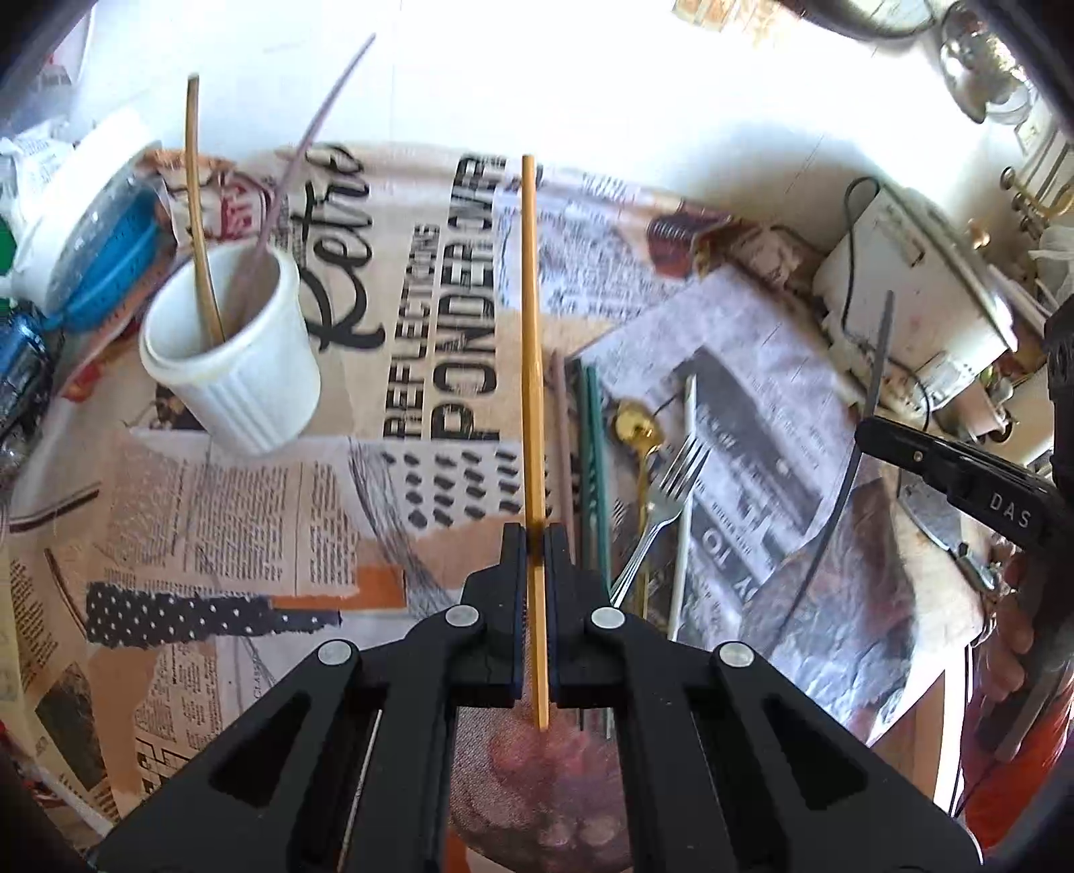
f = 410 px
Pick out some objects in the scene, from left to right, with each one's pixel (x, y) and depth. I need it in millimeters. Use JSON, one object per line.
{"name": "white cup", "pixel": [254, 392], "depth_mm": 163}
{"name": "green straw", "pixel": [597, 433], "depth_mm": 257}
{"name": "gold spoon", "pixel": [634, 426], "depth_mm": 269}
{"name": "silver fork", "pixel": [666, 501], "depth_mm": 245}

